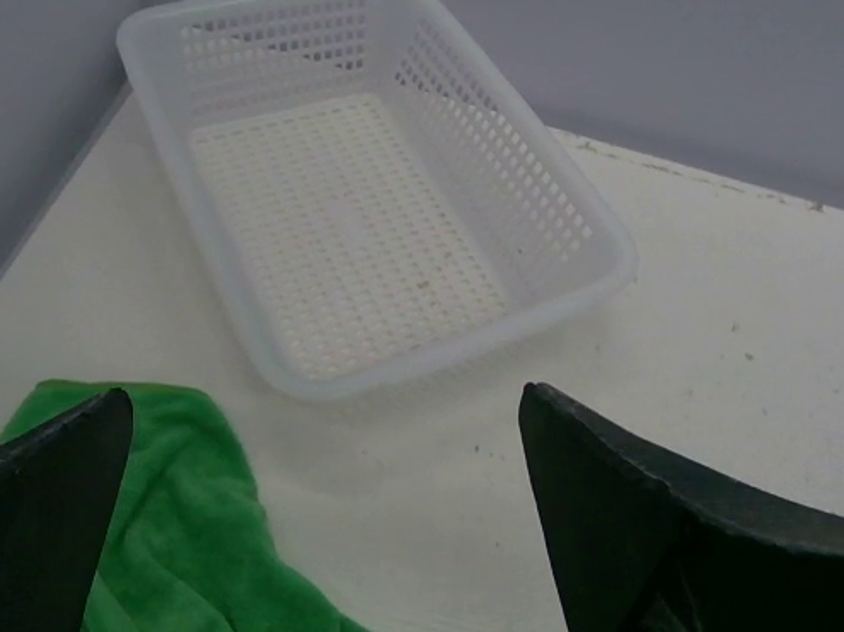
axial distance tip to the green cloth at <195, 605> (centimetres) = 3.0
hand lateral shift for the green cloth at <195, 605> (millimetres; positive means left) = 83
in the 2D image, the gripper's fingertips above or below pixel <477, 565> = above
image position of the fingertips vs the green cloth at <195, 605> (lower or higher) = higher
